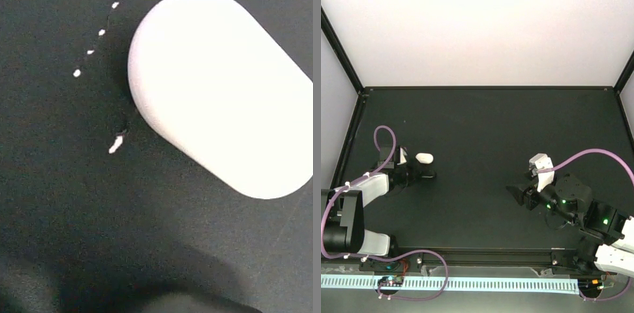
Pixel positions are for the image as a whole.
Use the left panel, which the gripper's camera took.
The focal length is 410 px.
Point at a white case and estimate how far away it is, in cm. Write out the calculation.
Location: (227, 92)
Edges: (177, 148), (278, 46)
Size in pixels = √((278 - 177)² + (148 - 46)²) = 144 px
Actual size ≈ 3.9 cm
Distance = focal length × actual size / size in pixels = 410 × 3.9 / 144 = 11.1 cm
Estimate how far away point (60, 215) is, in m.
0.10
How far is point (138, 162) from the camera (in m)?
0.11
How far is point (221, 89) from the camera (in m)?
0.10
